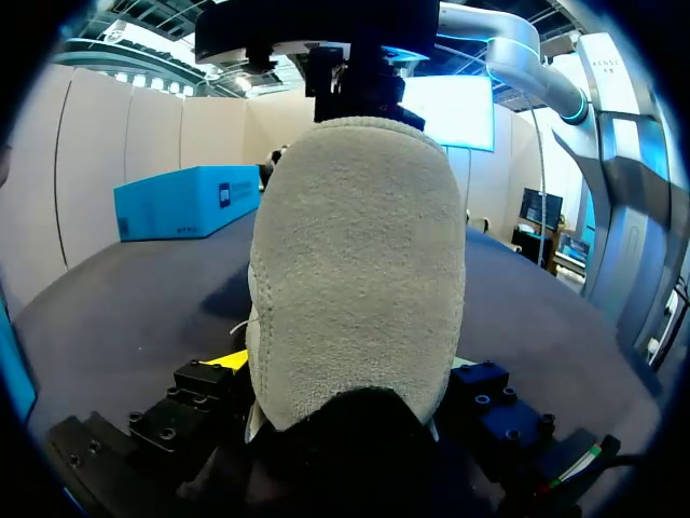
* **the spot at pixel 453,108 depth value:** 1.34 meters
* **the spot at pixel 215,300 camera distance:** 0.20 meters
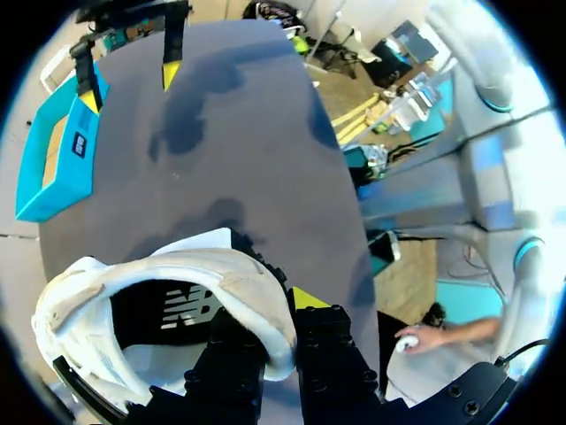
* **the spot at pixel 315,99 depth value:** 0.45 meters
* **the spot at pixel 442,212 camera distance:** 0.43 meters
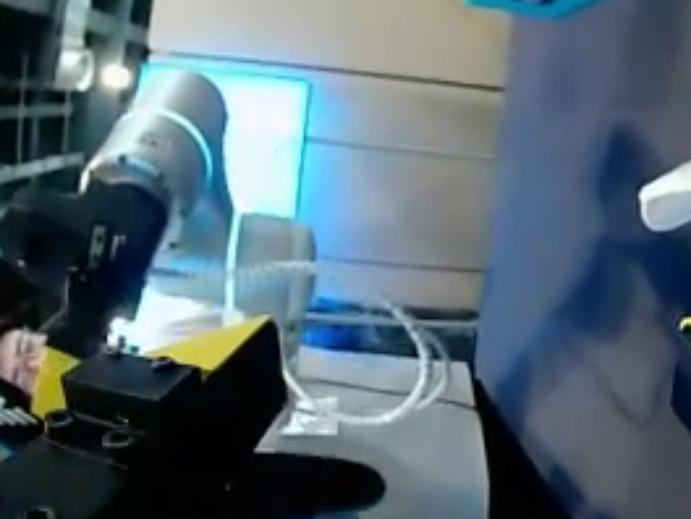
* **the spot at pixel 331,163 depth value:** 2.06 meters
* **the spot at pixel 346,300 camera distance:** 2.24 meters
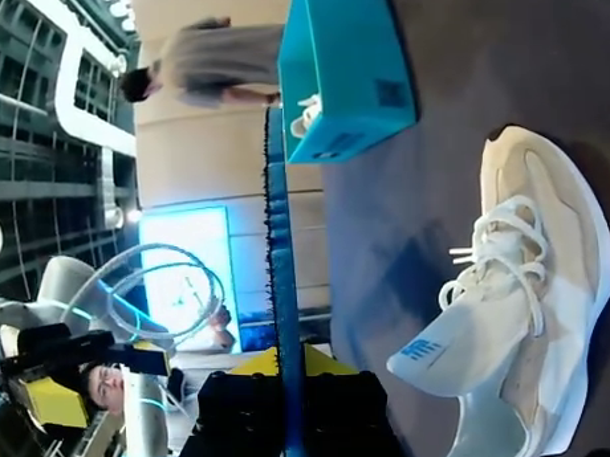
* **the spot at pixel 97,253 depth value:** 4.92 meters
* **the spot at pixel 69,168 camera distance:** 3.81 meters
